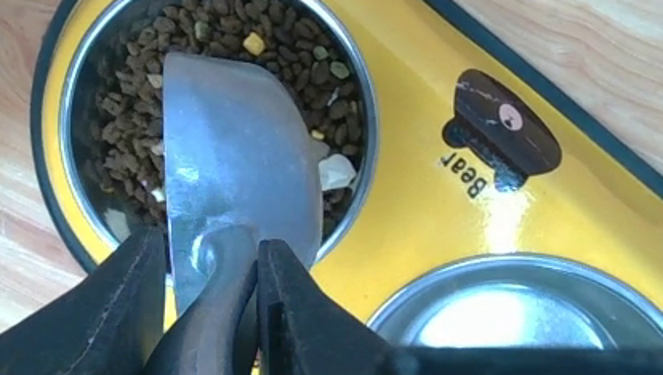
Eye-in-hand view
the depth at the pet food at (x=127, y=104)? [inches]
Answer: Roughly 12.0 in
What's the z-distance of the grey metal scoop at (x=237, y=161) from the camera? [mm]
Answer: Roughly 169 mm
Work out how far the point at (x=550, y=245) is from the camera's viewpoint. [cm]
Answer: Roughly 27.5 cm
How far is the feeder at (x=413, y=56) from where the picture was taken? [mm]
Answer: Roughly 275 mm
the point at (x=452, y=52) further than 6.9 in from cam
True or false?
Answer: True
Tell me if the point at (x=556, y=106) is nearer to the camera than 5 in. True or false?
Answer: False
